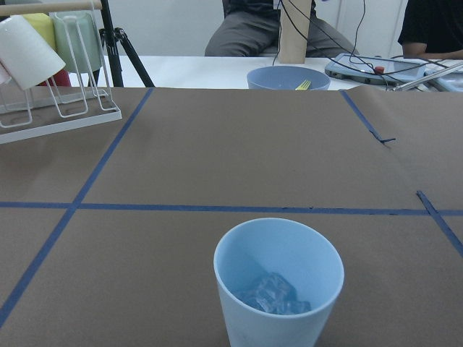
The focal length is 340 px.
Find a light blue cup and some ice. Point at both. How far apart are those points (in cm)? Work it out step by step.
Light blue cup: pixel (285, 247), depth ~ 23.7 cm
Ice: pixel (270, 294), depth ~ 23.7 cm
Difference in the image plane ~ 3.5 cm
Depth difference = 23.7 - 23.7 = 0.0 cm
Distance = sqrt(difference in the image plane**2 + depth difference**2) = sqrt(3.5**2 + 0.0**2) = 3.5 cm
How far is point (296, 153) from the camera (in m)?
0.482
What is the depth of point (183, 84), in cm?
103.4
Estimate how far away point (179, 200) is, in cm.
38.8
